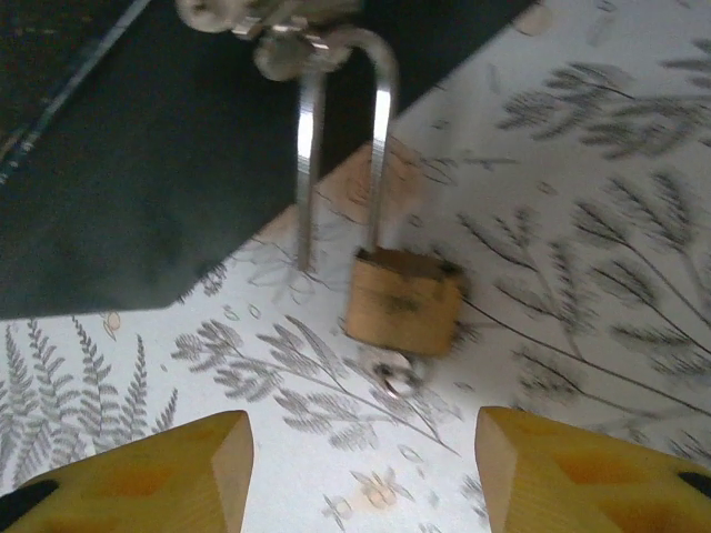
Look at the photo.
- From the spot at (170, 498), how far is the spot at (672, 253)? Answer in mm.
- Looks like 121 millimetres.
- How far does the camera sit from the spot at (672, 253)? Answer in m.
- About 0.107 metres.
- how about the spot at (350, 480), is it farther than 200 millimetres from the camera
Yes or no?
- no
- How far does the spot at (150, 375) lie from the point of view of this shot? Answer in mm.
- The spot at (150, 375) sits about 173 millimetres away.
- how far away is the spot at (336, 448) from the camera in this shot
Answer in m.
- It's about 0.141 metres away.
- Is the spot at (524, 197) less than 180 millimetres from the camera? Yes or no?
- yes
